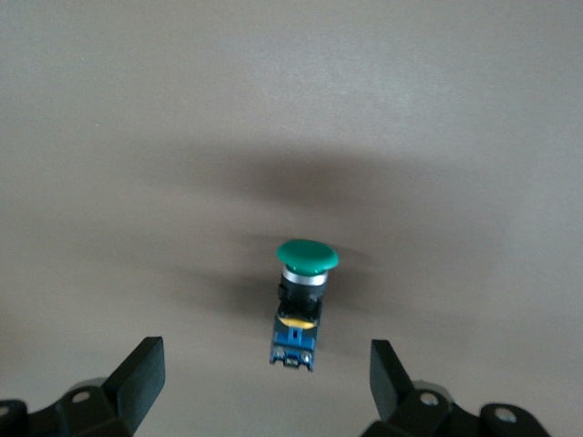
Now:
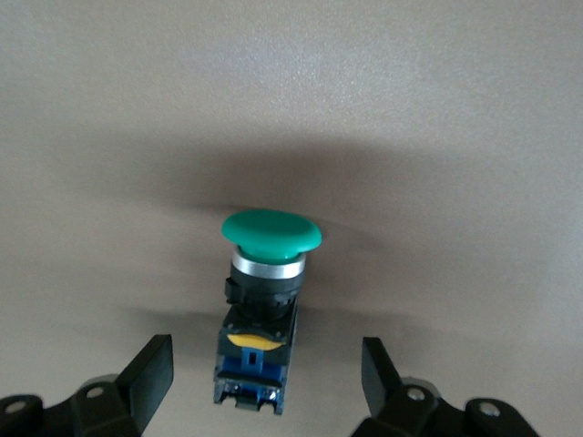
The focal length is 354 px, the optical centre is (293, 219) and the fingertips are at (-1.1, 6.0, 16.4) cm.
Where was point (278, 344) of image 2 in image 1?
[312, 325]
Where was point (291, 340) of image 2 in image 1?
[319, 323]
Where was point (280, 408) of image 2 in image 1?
[311, 367]
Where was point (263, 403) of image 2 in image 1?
[301, 364]
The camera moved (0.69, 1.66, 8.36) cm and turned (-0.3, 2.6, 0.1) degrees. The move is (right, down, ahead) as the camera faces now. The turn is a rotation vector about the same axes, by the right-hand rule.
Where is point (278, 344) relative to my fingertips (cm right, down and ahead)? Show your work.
In image 1: (312, 325)
Lens distortion: small
With the camera's turn undone = (312, 325) rotated by (0.3, -2.6, -0.1) degrees = (296, 323)
Parallax in y = 323 − 344 = -21 px
Pixels from centre = 323 − 219 = 104 px
Depth = (focal length × move down − pixels from centre × move ahead) / parallax = (354 × 1.66 − 104 × 8.36) / (-21) = (587.64 − 869.44) / (-21) = -281.8 / (-21) = 13.4 cm
Right of the camera = (x − centre x) × depth / focal length = (278 − 293) × 13.4 / 354 = -0.6 cm
Down from the camera = (y − centre y) × depth / focal length = (344 − 219) × 13.4 / 354 = 4.7 cm
From the fingertips = (right, down, depth) − fingertips = (-0.6, 4.7, 13.4) − (-1.1, 6.0, 16.4) = (0.5, -1.3, -3.0) cm
Between the fingers? maybe
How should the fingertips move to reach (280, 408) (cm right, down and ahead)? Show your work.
In image 1: (311, 367)
Lens distortion: small
With the camera's turn undone = (311, 367) rotated by (0.3, -2.6, -0.1) degrees = (295, 365)
Parallax in y = 365 − 408 = -43 px
Pixels from centre = 365 − 219 = 146 px
Depth = (focal length × move down − pixels from centre × move ahead) / parallax = (354 × 1.66 − 146 × 8.36) / (-43) = (587.64 − 1220.56) / (-43) = -632.92 / (-43) = 14.7 cm
Right of the camera = (x − centre x) × depth / focal length = (280 − 293) × 14.7 / 354 = -0.5 cm
Down from the camera = (y − centre y) × depth / focal length = (408 − 219) × 14.7 / 354 = 7.8 cm
From the fingertips = (right, down, depth) − fingertips = (-0.5, 7.8, 14.7) − (-1.1, 6.0, 16.4) = (0.6, 1.8, -1.7) cm
Between the fingers? maybe
